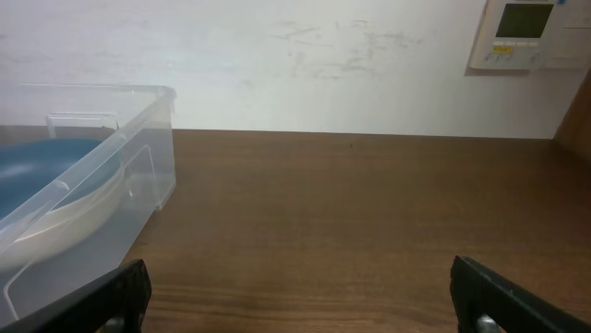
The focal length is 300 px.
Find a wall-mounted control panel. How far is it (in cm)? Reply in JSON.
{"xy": [529, 34], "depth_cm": 50.6}
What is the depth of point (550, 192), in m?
0.453
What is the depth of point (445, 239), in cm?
35.8
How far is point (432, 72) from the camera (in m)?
0.560
